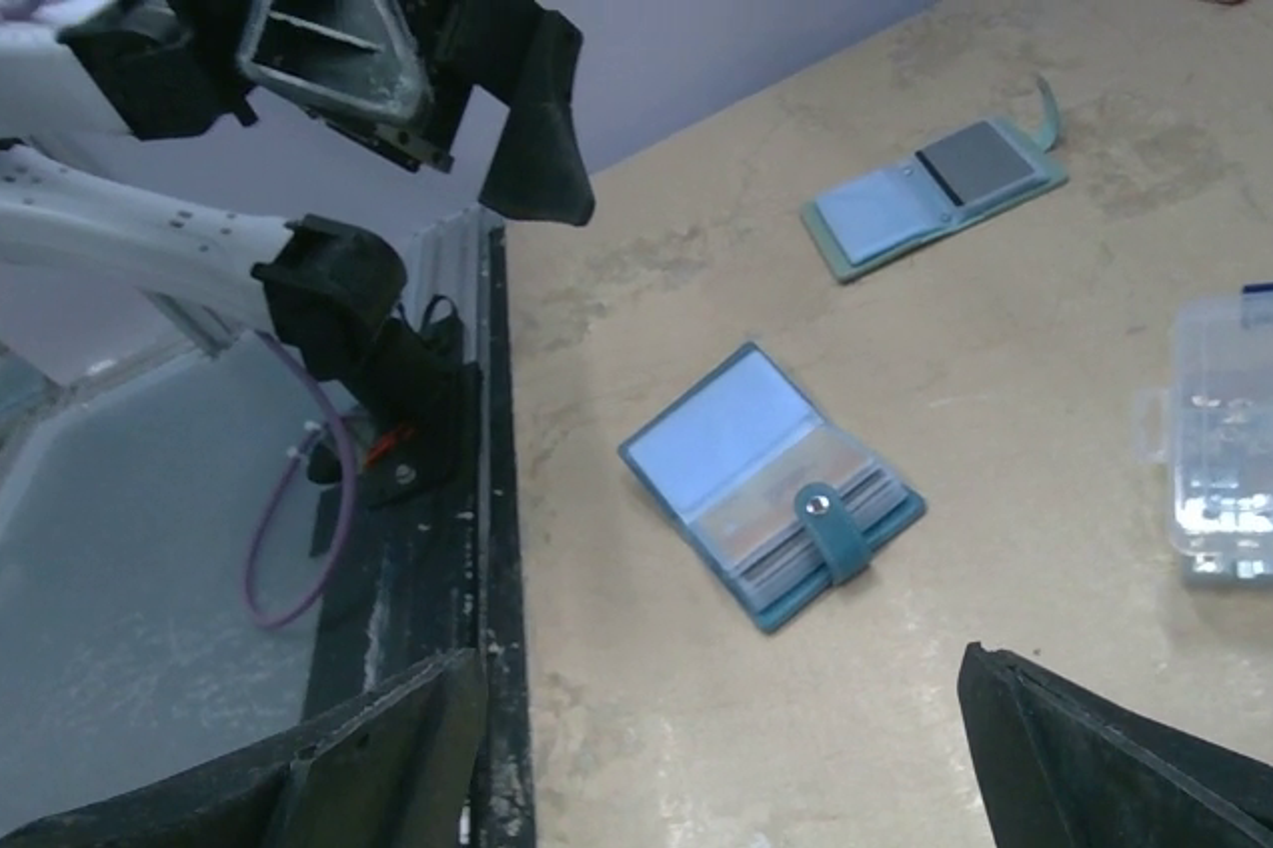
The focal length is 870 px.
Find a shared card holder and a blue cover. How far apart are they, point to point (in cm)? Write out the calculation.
Shared card holder: pixel (785, 501), depth ≈ 44.8 cm
Blue cover: pixel (709, 441), depth ≈ 49.5 cm
Difference across the image ≈ 5.2 cm
Depth difference = 49.5 − 44.8 = 4.7 cm
Distance = √(difference across the image² + depth difference²) = √(5.2² + 4.7²) = 7.0 cm
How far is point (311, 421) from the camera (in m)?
0.724
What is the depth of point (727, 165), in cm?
74.4
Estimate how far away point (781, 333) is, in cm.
57.1
